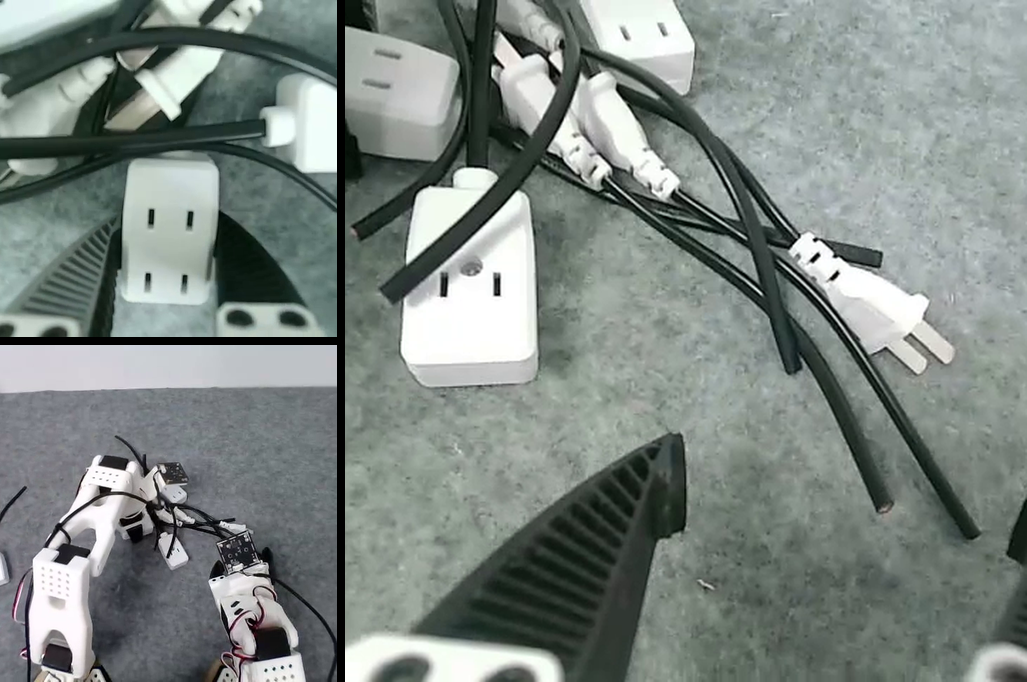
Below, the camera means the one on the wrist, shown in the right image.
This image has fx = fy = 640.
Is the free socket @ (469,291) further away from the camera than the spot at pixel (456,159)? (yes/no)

No.

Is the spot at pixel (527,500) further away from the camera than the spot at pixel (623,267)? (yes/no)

No.

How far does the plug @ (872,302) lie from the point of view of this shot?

Looks like 0.179 meters.

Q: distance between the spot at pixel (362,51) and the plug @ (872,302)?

Around 0.158 meters.

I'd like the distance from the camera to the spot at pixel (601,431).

0.170 meters.

